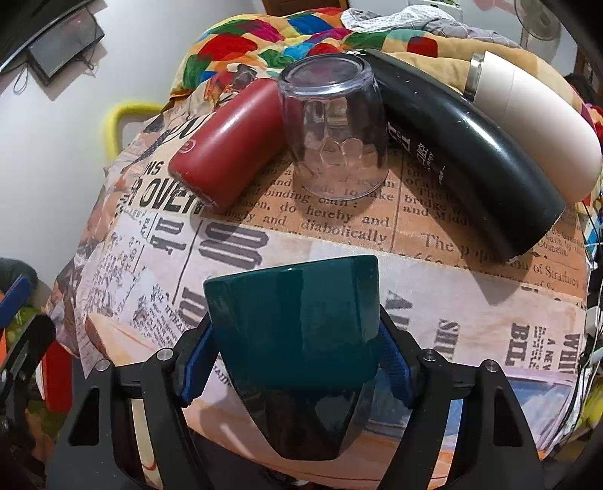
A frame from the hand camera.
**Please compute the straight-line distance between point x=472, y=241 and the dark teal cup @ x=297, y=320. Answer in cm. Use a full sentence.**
Taking depth into account, point x=472, y=241 and the dark teal cup @ x=297, y=320 are 12.9 cm apart.

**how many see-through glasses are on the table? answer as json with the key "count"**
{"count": 1}

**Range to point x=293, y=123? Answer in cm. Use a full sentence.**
The estimated depth of point x=293, y=123 from the camera is 11.8 cm.

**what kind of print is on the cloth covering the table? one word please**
newspaper

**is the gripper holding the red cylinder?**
no, it's holding something dark teal

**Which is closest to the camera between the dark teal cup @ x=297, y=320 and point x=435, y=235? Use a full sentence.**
In the depth comparison of the dark teal cup @ x=297, y=320 and point x=435, y=235, the closer one is the dark teal cup @ x=297, y=320.

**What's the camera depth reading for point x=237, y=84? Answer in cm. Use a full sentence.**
The distance from the camera to point x=237, y=84 comes out to 35.6 cm.

